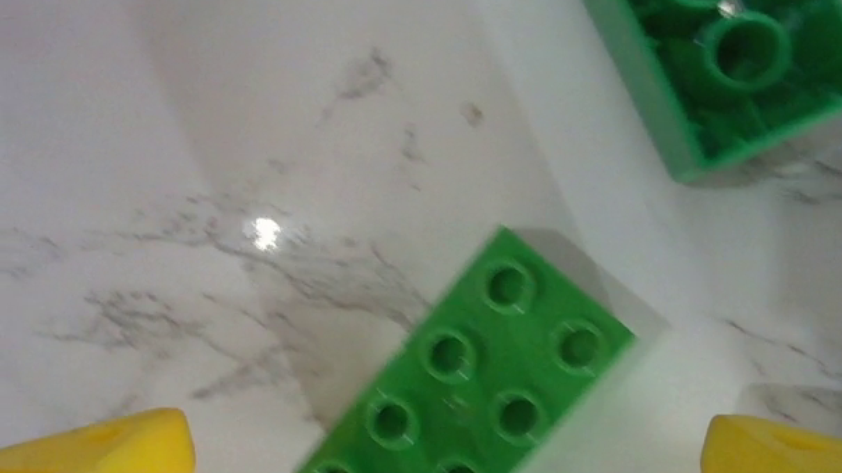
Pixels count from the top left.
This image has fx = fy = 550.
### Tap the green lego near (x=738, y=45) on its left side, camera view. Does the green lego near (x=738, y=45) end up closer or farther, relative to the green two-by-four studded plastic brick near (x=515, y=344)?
farther

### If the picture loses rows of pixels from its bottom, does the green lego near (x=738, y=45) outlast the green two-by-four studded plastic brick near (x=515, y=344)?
yes

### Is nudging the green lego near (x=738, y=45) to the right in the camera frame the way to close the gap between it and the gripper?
no

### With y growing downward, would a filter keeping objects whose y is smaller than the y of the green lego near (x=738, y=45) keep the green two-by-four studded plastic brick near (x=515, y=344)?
no

